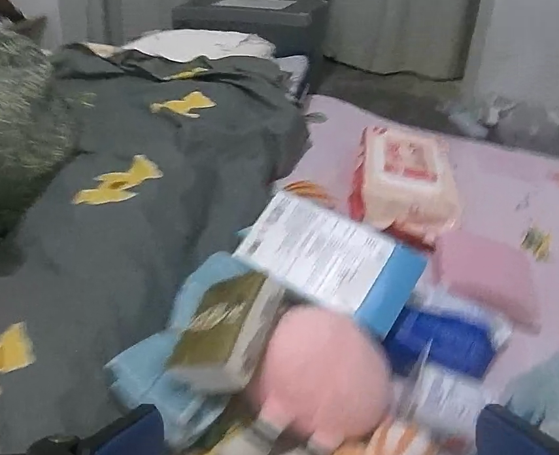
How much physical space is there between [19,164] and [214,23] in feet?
5.596

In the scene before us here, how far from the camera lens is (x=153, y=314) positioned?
1.115 ft

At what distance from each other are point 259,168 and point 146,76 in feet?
1.146

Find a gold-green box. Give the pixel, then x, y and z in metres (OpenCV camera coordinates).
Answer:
(224, 334), at (-0.031, 0.059, 0.266)

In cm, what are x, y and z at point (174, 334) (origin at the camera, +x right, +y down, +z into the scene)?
(-6.9, 6.9, 31.0)

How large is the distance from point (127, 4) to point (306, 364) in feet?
9.582

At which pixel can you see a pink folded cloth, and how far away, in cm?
(495, 268), 41.1 cm

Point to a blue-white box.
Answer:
[335,262]

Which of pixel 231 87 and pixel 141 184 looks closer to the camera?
pixel 141 184

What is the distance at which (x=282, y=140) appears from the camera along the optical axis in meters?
0.549

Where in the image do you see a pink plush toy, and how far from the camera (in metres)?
(322, 380), 0.266 metres

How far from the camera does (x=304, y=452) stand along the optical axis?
0.856 feet

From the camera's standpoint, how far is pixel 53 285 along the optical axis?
1.123 ft

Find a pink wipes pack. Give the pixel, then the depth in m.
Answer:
(407, 170), 0.507 m

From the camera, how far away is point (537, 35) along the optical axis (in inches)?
72.99

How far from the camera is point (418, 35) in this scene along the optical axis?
7.579 feet

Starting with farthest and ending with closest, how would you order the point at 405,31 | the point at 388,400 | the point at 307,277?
the point at 405,31
the point at 307,277
the point at 388,400

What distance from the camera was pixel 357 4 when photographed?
2.293m

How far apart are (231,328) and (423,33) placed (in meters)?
2.407

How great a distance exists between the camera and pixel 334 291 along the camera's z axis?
0.328m

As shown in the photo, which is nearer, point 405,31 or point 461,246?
point 461,246

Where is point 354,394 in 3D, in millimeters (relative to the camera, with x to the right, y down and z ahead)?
(42, 95, 266)
